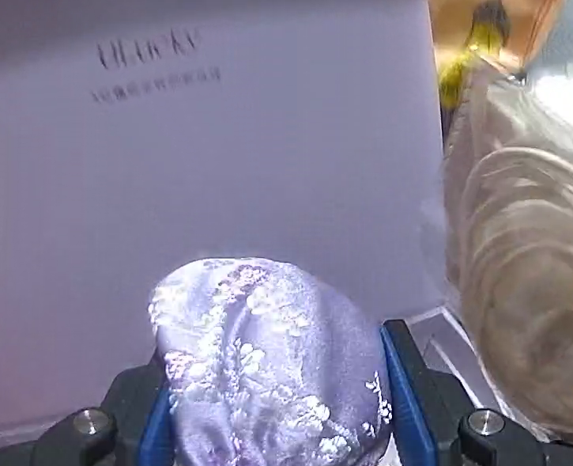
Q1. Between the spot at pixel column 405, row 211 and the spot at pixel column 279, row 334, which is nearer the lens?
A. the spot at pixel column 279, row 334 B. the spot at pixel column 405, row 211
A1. A. the spot at pixel column 279, row 334

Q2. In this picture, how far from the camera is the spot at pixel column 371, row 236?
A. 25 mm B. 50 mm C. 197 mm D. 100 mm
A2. C. 197 mm

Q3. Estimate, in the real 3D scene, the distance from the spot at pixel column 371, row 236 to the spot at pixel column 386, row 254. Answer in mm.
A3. 12 mm

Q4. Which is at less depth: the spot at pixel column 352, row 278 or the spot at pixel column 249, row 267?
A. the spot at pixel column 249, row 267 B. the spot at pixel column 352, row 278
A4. A. the spot at pixel column 249, row 267

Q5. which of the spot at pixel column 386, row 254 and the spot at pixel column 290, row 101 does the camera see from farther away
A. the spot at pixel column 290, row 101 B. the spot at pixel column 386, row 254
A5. B. the spot at pixel column 386, row 254

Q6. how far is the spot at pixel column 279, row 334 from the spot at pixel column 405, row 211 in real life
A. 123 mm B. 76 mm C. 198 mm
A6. A. 123 mm

